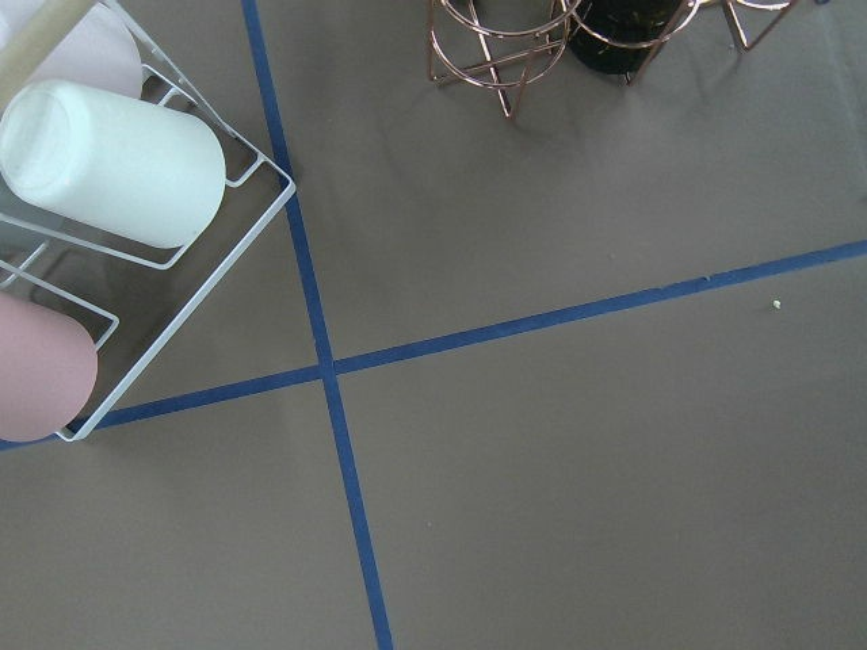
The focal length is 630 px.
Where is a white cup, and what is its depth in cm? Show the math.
Location: (130, 168)
Edge pixels: (89, 223), (131, 99)
Apparent size = sqrt((131 - 89)^2 + (223 - 99)^2) = 131 px
Actual size: about 6.2 cm
Depth = focal length * actual size / apparent size = 630 * 6.2 / 131 = 29.8 cm
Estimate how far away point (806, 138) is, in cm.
44.0
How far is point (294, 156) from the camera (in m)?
0.43
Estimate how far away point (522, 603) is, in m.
0.42
